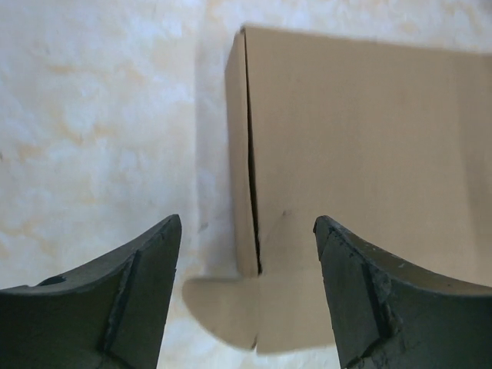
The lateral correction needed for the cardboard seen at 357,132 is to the right.
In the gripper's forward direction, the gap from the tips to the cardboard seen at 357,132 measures 100mm.
